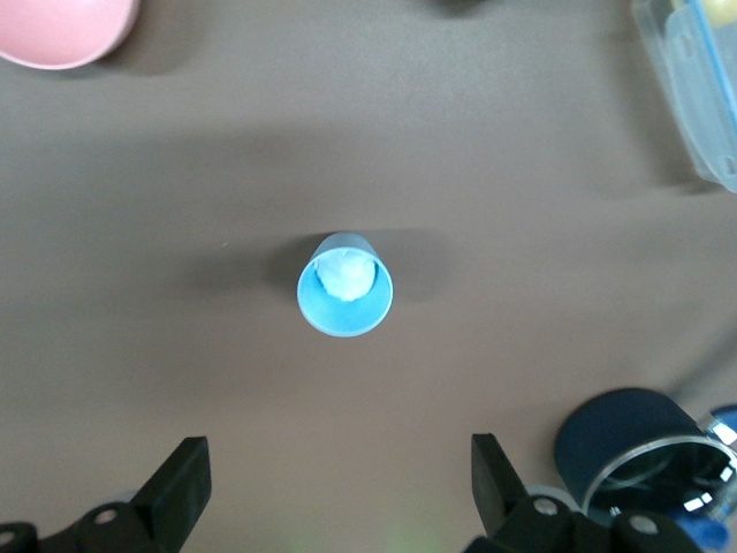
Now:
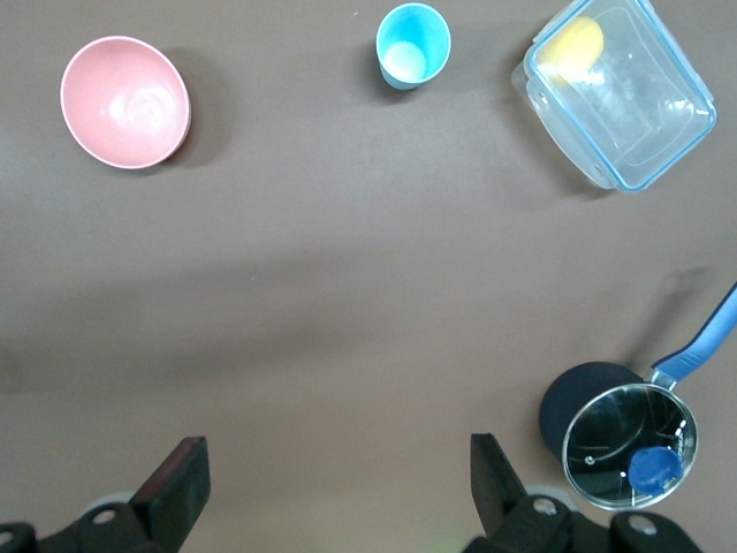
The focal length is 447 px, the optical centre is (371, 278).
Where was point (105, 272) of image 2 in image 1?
[18, 214]
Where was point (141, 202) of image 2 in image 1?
[66, 120]
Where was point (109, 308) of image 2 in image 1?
[27, 262]
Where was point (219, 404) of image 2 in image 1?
[174, 391]
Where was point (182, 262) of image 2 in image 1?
[128, 212]
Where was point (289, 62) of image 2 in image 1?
out of view
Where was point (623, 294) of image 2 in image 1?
[693, 315]
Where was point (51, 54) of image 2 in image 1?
out of view
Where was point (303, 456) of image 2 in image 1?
[274, 455]
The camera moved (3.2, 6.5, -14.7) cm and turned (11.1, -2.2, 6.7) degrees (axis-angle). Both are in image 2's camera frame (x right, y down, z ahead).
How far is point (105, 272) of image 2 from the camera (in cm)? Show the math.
In image 1: (18, 214)
Lens distortion: small
With the camera's turn undone = (18, 214) rotated by (-11.1, 2.2, -6.7) degrees = (45, 341)
Disparity in y = 341 - 272 = 69 px
Pixels from centre = 341 - 278 = 63 px
Depth = (focal length * move down - pixels from centre * move ahead) / disparity = (447 * 6.5 - 63 * (-14.7)) / 69 = (2905.5 - (-926.1)) / 69 = 3831.6 / 69 = 55.5 cm
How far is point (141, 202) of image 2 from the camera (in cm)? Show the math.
In image 1: (66, 120)
Lens distortion: small
With the camera's turn undone = (66, 120) rotated by (-11.1, 2.2, -6.7) degrees = (91, 247)
Disparity in x = 91 - 141 = -50 px
Pixels from centre = 91 - 371 = -280 px
Depth = (focal length * move right - pixels from centre * move ahead) / disparity = (447 * 3.2 - (-280) * (-14.7)) / (-50) = (1430.4 - 4116) / (-50) = -2685.6 / (-50) = 53.7 cm
